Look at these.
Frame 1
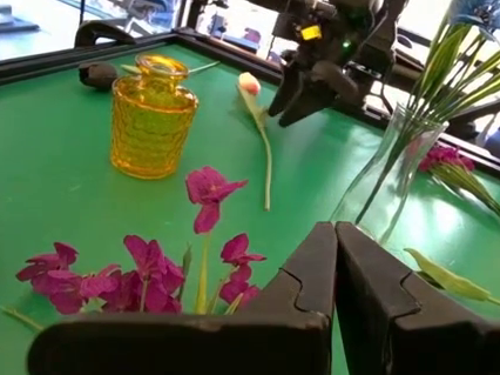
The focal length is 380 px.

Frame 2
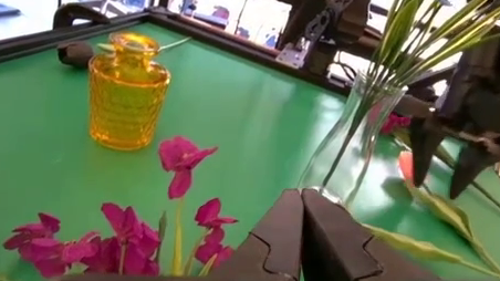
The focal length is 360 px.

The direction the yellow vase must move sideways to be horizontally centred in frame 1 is right.
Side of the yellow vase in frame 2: left.
